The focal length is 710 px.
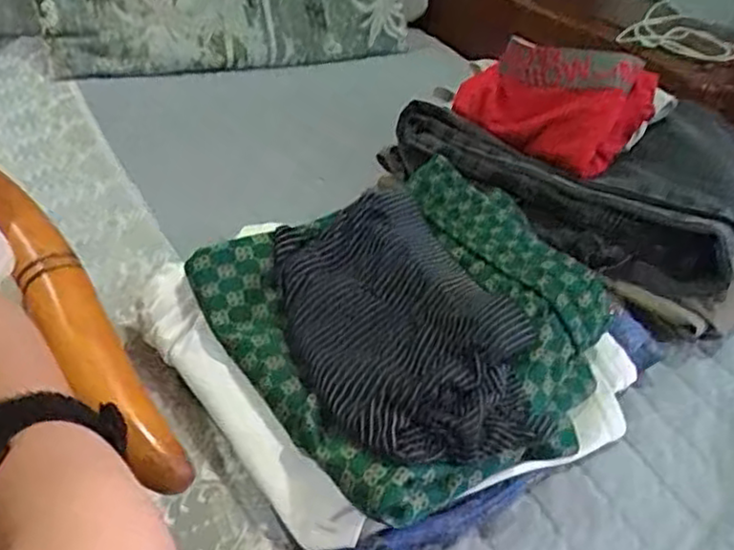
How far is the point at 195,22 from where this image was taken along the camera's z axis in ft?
3.337

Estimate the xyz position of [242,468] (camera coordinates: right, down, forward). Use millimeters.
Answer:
(-84, 131, 482)

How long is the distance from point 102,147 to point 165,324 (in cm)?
36.9

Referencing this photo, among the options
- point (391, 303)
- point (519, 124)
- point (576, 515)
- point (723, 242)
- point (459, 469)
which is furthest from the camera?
point (519, 124)

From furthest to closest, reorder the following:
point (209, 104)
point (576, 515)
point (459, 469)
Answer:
point (209, 104), point (576, 515), point (459, 469)

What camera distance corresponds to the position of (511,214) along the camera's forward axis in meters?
0.584

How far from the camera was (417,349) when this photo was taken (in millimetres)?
475

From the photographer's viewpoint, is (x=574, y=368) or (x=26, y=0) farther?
(x=26, y=0)

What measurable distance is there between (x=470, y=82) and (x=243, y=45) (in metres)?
0.440

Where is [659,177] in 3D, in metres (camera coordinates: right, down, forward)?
(0.285, -0.095, 0.677)

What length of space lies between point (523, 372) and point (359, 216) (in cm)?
18.8

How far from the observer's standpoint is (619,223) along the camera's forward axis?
620mm

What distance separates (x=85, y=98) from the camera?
0.930 meters

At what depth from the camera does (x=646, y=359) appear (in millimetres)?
566

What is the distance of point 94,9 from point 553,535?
87.9cm

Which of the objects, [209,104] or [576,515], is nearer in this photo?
[576,515]

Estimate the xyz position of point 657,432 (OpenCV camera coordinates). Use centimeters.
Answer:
(22.4, 12.1, 53.5)

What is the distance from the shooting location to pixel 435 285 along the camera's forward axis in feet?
1.705

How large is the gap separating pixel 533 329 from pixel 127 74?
73.2cm

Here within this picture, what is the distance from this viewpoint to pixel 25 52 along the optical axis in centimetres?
98.3

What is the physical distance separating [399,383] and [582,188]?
0.995 ft

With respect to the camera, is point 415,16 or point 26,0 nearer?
point 26,0

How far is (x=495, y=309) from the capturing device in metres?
0.493
